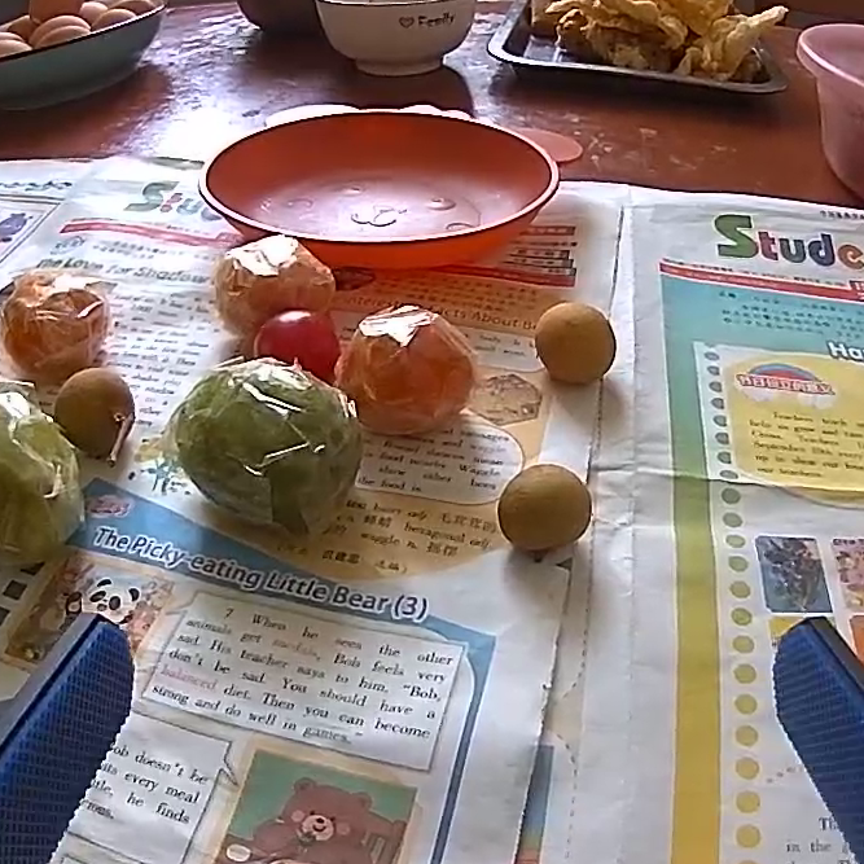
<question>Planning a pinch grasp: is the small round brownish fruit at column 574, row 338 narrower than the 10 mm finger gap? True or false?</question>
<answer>false</answer>
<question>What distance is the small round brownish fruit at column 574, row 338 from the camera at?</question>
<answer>approximately 250 mm</answer>
